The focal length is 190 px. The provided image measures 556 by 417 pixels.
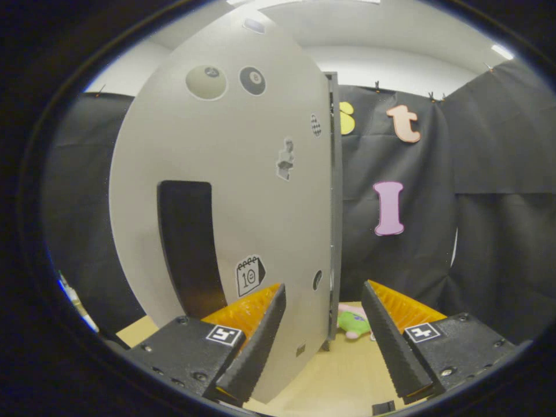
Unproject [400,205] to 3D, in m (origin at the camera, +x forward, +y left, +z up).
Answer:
(0.783, -0.602, 0.021)

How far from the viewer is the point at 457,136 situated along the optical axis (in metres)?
0.563

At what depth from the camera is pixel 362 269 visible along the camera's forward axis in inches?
33.55

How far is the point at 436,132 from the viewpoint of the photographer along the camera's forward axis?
2.217 ft

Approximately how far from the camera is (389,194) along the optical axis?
2.621 ft

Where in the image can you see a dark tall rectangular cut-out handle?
(186,243)

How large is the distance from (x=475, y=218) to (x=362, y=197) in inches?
24.88

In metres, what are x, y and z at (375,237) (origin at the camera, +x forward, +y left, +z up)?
(0.830, -0.477, -0.170)

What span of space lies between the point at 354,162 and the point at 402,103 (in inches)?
22.26

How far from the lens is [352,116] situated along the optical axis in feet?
2.761

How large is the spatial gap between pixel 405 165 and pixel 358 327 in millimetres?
885

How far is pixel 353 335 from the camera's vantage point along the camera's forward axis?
46.0 centimetres

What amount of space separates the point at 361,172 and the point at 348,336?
0.844 meters

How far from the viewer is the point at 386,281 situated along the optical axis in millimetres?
808

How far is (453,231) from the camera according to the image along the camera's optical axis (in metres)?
0.656
